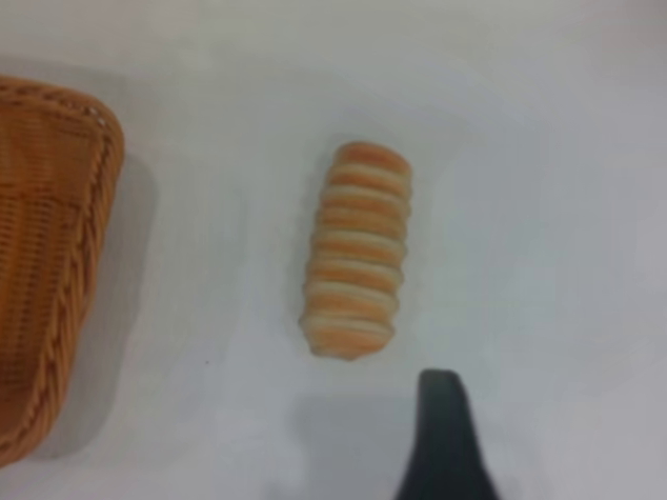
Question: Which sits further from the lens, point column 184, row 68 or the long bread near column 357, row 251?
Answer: Point column 184, row 68

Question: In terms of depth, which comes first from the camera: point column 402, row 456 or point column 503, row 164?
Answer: Point column 402, row 456

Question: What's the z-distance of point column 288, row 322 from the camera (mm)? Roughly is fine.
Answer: 420 millimetres

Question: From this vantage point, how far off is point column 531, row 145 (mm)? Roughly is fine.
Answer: 480 millimetres

